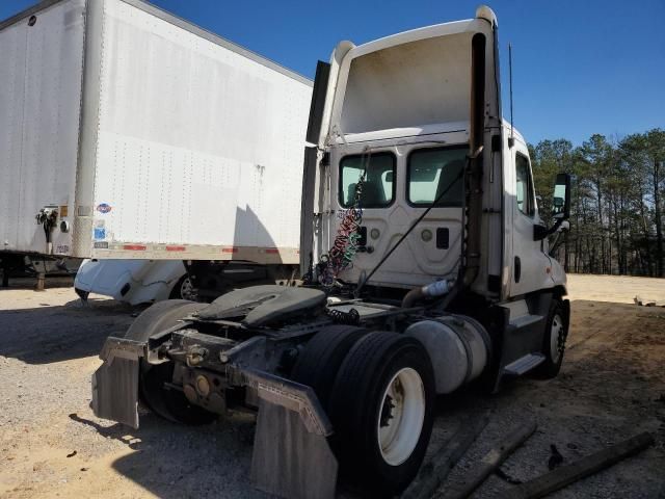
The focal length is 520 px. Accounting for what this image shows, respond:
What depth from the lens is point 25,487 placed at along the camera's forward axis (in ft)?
10.8

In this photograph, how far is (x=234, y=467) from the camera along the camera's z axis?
12.0ft

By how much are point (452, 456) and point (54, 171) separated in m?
5.33

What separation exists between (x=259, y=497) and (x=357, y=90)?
470 centimetres

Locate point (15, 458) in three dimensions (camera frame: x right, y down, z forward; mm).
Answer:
(-2252, 1486, 3707)

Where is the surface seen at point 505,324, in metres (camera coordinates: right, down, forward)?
(1.67, 0.73, 5.05)

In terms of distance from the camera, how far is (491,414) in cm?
497

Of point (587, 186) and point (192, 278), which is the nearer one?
point (192, 278)

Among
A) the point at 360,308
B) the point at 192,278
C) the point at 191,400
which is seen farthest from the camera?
the point at 192,278

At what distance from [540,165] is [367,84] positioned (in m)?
43.8

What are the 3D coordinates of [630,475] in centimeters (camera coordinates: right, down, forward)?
(211, 160, 370)

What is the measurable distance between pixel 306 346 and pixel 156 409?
1.57 metres

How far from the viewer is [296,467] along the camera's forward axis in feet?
9.24

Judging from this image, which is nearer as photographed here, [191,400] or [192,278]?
[191,400]

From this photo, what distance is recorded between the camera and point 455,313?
211 inches

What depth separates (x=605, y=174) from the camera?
44.8 metres

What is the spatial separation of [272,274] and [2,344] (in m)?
4.11

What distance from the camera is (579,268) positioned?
48.6 m

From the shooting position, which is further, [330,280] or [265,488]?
[330,280]

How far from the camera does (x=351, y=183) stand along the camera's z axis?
20.1 ft

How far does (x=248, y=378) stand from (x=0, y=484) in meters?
1.80

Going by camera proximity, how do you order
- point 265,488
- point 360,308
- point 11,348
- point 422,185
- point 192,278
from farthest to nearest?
1. point 192,278
2. point 11,348
3. point 422,185
4. point 360,308
5. point 265,488

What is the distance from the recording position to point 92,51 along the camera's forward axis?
233 inches
